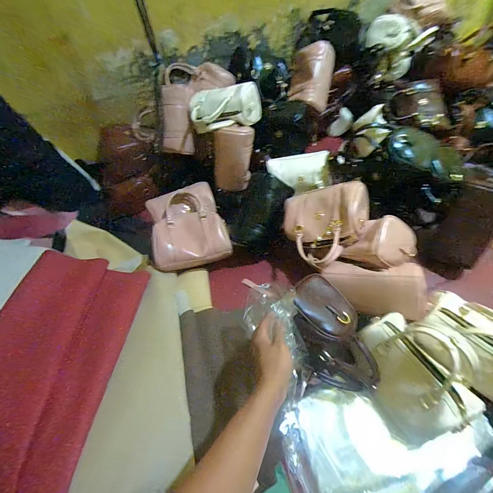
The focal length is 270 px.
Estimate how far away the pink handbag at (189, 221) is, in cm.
84.3
